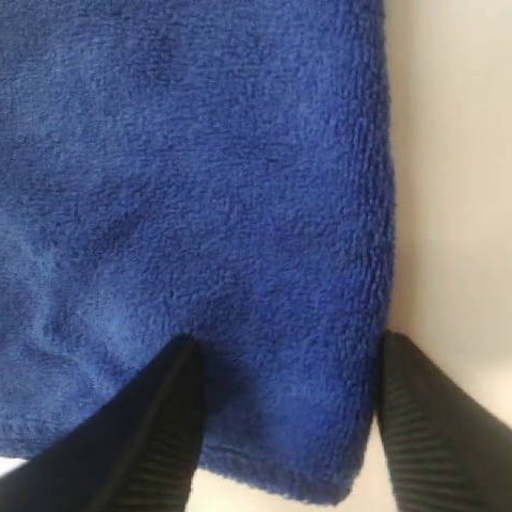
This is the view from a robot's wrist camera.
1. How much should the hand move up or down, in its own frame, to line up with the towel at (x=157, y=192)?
Up by 37 mm
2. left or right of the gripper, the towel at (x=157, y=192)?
Left
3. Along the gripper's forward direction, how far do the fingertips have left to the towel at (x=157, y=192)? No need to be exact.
About 18 mm
